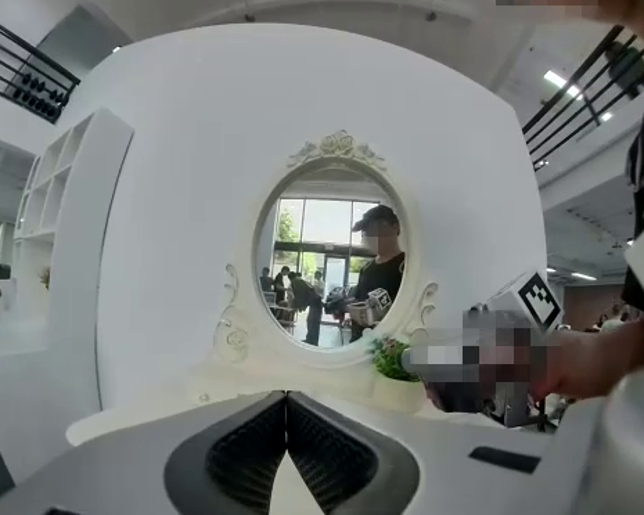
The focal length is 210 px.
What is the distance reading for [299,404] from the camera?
8.3cm

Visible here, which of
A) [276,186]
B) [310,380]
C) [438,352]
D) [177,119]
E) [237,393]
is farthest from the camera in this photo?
[177,119]

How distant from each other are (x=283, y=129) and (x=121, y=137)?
0.920 meters

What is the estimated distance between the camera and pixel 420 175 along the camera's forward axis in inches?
25.44

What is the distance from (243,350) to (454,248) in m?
0.719

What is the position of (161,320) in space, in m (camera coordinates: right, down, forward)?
(-0.583, 0.218, 0.604)

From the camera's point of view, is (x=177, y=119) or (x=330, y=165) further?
(x=177, y=119)

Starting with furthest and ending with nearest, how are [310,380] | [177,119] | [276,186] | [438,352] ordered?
[177,119] → [276,186] → [310,380] → [438,352]

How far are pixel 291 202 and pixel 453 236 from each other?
516 mm

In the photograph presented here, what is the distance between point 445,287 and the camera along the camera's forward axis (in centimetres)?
58.7

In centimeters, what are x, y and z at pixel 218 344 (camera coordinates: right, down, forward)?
(-31.9, 26.5, 55.7)

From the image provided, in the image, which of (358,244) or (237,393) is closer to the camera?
(237,393)

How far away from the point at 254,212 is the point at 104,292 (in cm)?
85.1

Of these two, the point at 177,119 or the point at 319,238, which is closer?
the point at 319,238

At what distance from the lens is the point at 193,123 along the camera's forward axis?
76.0 cm

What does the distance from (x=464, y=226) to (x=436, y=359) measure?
0.595 metres

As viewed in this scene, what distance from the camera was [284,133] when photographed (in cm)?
68.9

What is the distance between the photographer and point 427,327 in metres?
0.551

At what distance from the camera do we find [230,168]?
0.681 metres

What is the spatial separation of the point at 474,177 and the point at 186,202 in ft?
3.366

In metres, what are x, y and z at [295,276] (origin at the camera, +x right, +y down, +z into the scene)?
(-0.079, 0.056, 0.629)

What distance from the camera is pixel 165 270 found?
63.5 centimetres

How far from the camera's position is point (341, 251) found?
637mm
